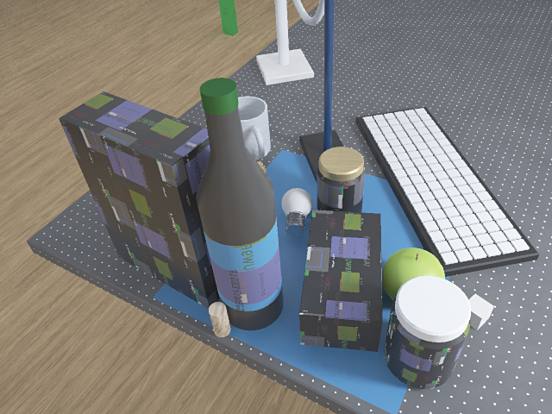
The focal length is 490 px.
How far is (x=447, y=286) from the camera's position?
1.559 feet

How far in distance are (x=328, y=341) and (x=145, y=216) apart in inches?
9.76

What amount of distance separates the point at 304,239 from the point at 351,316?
186 mm

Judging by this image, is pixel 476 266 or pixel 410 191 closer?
pixel 476 266

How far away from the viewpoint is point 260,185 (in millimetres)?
450

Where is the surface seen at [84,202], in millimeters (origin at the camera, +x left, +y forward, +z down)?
(301, 760, -7)

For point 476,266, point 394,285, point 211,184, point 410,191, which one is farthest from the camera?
point 410,191

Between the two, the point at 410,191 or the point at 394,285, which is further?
the point at 410,191

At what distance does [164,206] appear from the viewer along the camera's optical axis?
1.638 ft

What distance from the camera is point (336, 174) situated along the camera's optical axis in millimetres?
621

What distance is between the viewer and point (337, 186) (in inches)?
24.87

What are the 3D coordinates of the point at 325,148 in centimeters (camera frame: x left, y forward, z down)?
(-7.9, 77.4, -9.3)

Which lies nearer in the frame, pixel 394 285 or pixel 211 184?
pixel 211 184

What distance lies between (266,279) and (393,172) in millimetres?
320

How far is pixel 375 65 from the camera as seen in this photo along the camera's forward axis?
3.345 ft

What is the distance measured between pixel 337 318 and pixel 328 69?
35.2 cm

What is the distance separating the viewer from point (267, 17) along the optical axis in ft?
8.910

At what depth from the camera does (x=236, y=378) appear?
3.844ft

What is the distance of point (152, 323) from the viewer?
51.13 inches

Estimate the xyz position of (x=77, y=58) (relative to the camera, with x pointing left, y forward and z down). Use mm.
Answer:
(1024, 2496, -767)

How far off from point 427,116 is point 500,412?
0.507 metres

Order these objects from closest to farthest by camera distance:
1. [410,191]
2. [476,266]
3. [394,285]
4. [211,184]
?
1. [211,184]
2. [394,285]
3. [476,266]
4. [410,191]

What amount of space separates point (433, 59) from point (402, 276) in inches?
25.19
